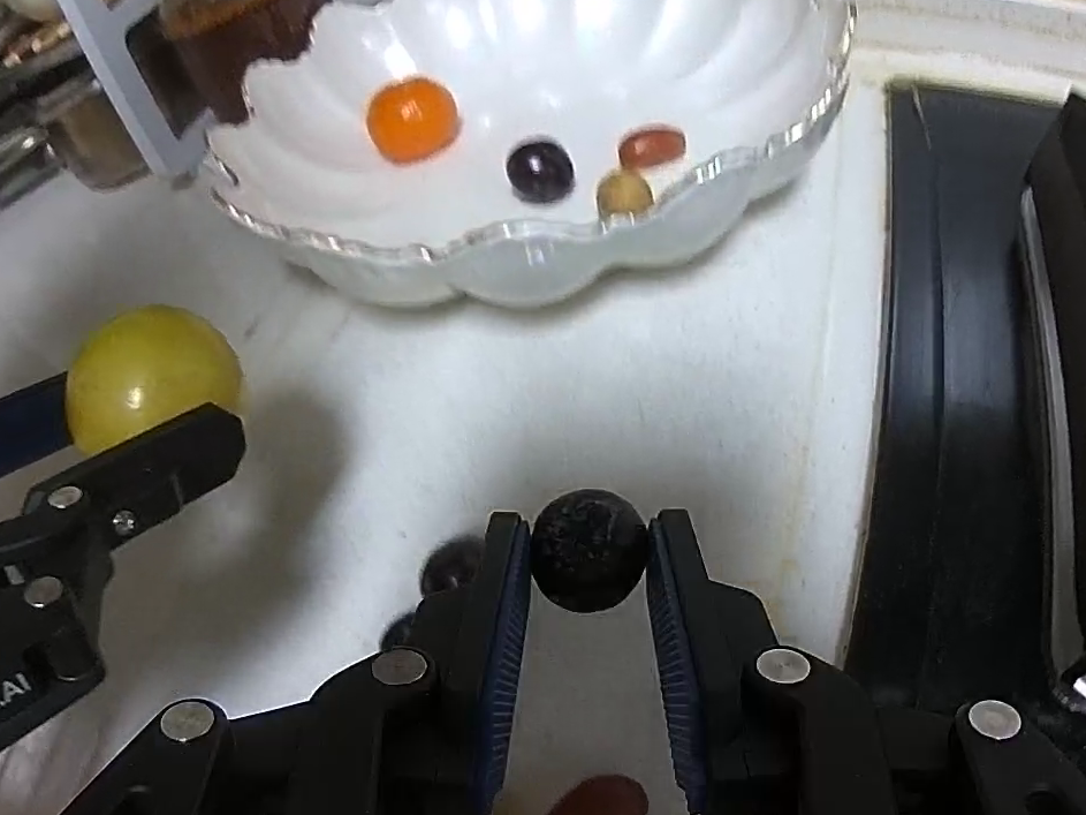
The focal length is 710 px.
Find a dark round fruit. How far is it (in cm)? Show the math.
Location: (586, 537)
Opposite edges: (590, 489), (590, 611)
Size in the image = 611 - 489 = 122 px
Actual size ~ 2.2 cm
Distance from the camera = focal length * actual size / size in the image = 710 * 2.2 / 122 = 12.8 cm
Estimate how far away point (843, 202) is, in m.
0.279
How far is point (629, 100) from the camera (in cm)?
34.8
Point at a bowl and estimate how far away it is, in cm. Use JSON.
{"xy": [619, 34], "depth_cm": 37.6}
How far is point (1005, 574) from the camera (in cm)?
16.4
